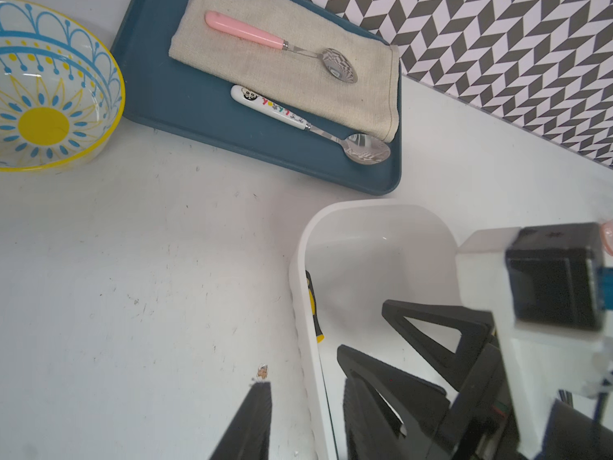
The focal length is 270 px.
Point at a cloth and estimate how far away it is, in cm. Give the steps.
Position in the image: (289, 77)
Edge pixels: (186, 9), (396, 97)
Apparent size = √((396 - 186)² + (97 - 9)²) = 228 px
Real size ≈ 27.4 cm
Depth = focal length · real size / apparent size = 270 · 27.4 / 228 = 32.4 cm
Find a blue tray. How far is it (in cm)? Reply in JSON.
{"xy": [179, 100], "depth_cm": 28.5}
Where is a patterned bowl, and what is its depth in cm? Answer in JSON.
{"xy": [2, 84], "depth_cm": 22.6}
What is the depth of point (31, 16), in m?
0.219
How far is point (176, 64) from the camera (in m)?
0.296
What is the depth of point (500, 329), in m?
0.115
